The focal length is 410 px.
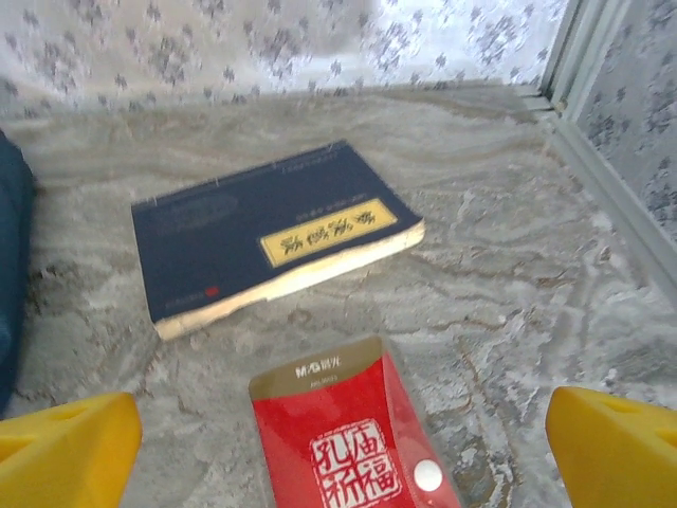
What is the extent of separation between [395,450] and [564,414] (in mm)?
125

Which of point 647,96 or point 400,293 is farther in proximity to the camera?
point 647,96

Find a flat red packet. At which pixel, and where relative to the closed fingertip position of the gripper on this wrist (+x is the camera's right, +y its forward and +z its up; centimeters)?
(344,445), offset (0.1, 10.5, -5.6)

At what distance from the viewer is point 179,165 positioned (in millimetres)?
363

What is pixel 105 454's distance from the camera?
82 millimetres

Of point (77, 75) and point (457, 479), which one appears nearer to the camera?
point (457, 479)

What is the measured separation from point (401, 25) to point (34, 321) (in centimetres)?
41.2

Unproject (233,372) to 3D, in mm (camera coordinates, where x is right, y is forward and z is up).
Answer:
(-61, 234, -67)

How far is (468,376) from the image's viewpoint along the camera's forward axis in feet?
0.751

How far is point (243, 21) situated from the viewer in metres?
0.404

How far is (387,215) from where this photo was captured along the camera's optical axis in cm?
29.4

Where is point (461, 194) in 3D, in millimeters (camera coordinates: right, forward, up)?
(97, 329, 48)

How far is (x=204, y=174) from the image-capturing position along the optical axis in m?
0.354

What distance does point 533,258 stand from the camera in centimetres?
28.3

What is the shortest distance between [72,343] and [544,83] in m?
0.519

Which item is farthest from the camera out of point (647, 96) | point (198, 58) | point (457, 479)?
point (198, 58)

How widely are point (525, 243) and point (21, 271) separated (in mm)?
342

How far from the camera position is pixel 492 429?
210mm
